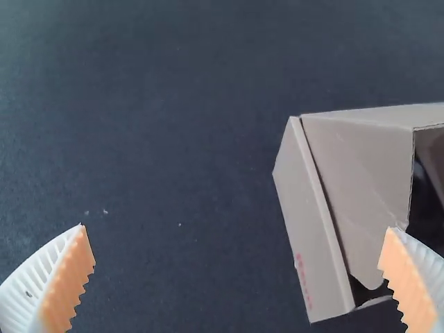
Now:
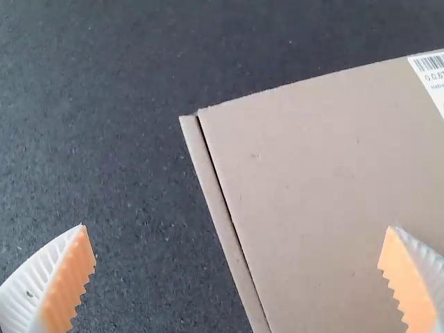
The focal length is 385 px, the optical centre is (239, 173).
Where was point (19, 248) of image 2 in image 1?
[105, 210]
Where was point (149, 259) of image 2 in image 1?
[223, 228]
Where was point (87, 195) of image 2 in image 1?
[177, 178]
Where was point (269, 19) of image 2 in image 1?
[317, 82]
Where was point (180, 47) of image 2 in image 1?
[255, 89]
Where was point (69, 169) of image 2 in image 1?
[162, 157]
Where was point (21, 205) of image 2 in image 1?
[113, 177]
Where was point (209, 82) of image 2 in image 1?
[275, 117]
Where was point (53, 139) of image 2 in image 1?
[149, 134]
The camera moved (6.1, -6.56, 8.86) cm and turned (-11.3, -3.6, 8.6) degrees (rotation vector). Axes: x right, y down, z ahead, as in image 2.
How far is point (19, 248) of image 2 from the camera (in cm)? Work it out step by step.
In image 1: (105, 210)
Lens distortion: too large to triangulate
Depth by eye: about 21.7 cm
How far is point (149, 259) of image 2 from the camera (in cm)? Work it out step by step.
In image 1: (223, 228)
Lens distortion: too large to triangulate
Depth by eye: about 21.3 cm
